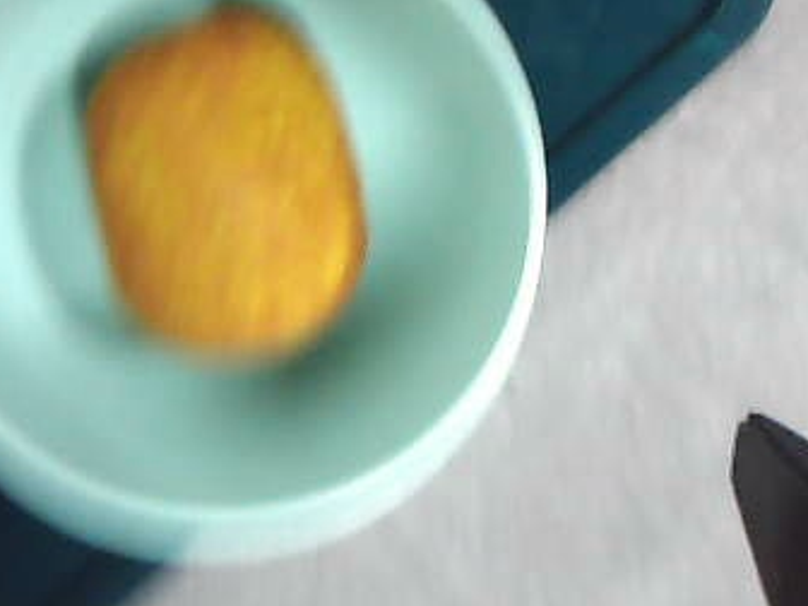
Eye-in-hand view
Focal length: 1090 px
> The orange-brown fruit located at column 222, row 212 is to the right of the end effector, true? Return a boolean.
False
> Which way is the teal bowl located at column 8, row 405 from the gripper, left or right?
left
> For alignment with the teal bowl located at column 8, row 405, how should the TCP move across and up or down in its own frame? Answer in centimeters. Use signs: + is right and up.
[-6.4, -4.2]
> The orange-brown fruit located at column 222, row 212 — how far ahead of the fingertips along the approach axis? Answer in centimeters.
9.5
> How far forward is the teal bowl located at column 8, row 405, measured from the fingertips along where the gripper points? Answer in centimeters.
7.8
